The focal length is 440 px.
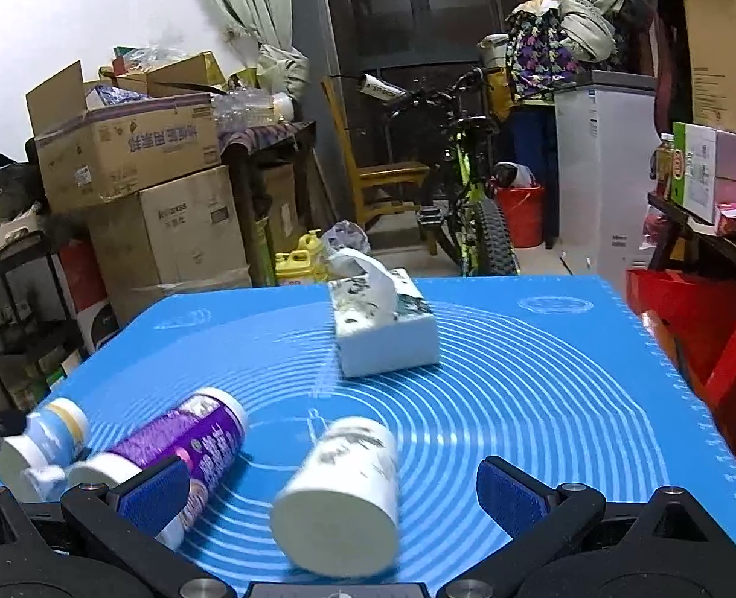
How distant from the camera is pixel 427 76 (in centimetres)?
275.2

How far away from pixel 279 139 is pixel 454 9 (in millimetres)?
1986

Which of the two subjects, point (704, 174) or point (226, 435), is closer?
point (226, 435)

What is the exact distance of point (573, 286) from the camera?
20.84 inches

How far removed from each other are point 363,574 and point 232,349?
321 mm

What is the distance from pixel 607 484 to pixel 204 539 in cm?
25.6

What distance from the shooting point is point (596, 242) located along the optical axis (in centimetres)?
136.0

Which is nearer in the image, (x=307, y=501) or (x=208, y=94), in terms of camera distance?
(x=307, y=501)

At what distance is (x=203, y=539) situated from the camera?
234mm

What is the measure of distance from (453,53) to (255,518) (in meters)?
3.088

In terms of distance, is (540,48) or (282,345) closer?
(282,345)

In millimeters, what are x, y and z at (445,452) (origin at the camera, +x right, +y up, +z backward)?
(53, -102, -291)

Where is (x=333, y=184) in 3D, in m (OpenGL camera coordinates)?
(-0.166, 0.576, -2.223)

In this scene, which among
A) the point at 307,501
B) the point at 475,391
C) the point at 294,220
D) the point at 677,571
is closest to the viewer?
the point at 677,571

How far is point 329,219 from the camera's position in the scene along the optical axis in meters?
2.176

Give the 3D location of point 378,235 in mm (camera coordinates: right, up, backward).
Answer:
(61, 348, -2467)

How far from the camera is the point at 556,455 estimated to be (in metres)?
0.271

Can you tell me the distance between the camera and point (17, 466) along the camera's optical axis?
0.790 feet

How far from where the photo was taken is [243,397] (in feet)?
1.249

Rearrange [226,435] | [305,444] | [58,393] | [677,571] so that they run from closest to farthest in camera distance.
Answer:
[677,571] → [226,435] → [305,444] → [58,393]

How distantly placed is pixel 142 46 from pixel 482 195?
1.548 metres

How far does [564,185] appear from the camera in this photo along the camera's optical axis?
1717 millimetres

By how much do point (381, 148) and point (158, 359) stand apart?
2.789 meters
